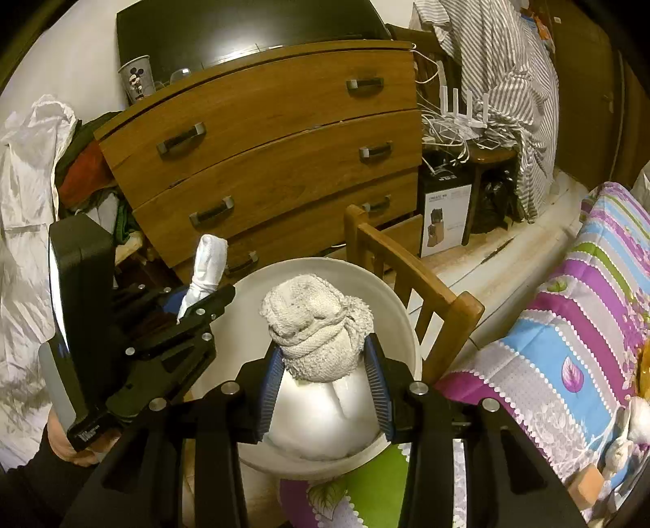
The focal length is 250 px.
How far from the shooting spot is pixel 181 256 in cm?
54.5

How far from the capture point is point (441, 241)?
37.08 inches

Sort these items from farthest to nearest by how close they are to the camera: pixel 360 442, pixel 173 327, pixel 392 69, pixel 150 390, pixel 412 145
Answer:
1. pixel 412 145
2. pixel 392 69
3. pixel 360 442
4. pixel 173 327
5. pixel 150 390

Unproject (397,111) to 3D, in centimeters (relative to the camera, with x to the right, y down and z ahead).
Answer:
(19.7, -44.9, 54.6)

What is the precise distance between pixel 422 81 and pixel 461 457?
4.122 feet

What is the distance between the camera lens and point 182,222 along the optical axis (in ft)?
1.629

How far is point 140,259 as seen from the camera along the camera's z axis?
544 millimetres

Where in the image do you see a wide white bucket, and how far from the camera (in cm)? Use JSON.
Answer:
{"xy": [400, 313], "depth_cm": 24.3}

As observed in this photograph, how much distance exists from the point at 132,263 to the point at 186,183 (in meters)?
0.297

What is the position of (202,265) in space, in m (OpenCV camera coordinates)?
(-0.096, -0.010, 0.180)

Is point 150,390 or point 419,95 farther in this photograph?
point 419,95

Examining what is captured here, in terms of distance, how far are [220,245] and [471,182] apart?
91.9 cm

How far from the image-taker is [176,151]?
39.6cm

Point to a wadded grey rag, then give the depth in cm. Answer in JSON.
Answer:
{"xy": [317, 329], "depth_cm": 10.5}

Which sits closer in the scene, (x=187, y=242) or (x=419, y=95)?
(x=187, y=242)

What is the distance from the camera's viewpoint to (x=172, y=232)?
0.498m

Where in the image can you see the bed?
(577, 325)

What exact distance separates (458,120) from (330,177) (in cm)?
72.3

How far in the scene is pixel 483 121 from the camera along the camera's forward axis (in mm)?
756

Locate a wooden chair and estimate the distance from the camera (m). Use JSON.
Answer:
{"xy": [423, 288], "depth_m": 0.288}

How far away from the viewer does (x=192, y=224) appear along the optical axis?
51.1cm
